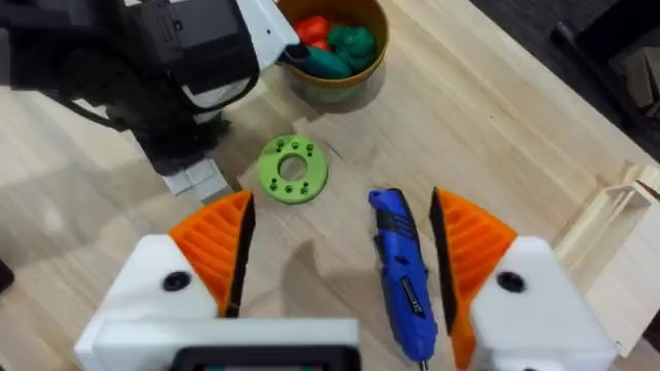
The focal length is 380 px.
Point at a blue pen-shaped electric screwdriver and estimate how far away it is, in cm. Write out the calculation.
Position in the image: (405, 270)
Edge pixels: (382, 279), (428, 271)
Apparent span = √((428 - 382)² + (279 - 271)²) = 47 px
Physical span ≈ 5.8 cm
Depth = focal length × physical span / apparent span = 380 × 5.8 / 47 = 46.9 cm
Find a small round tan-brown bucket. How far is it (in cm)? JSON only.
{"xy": [356, 79], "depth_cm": 43.2}
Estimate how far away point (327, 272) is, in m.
0.47
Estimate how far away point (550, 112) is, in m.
0.54
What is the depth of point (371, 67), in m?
0.43
